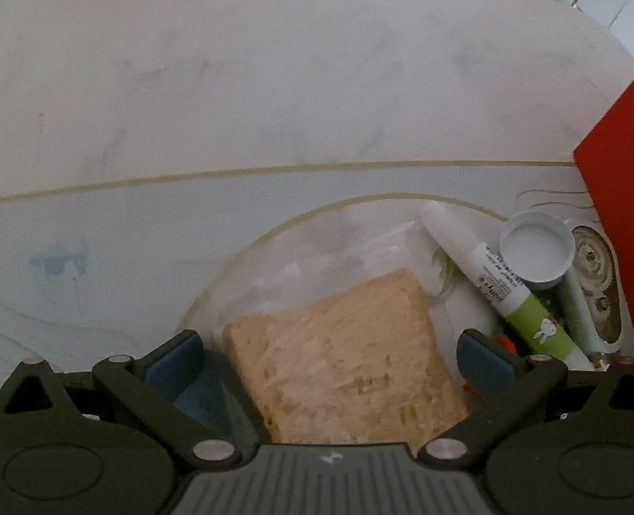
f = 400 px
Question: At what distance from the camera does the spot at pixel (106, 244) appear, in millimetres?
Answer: 172 millimetres

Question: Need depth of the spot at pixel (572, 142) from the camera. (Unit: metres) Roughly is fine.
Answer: 0.24 metres

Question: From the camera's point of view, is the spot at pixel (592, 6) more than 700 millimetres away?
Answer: yes

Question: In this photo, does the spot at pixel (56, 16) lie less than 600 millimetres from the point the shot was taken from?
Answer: yes

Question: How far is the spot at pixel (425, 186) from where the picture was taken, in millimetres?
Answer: 206 millimetres

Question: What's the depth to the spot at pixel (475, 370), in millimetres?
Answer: 122 millimetres

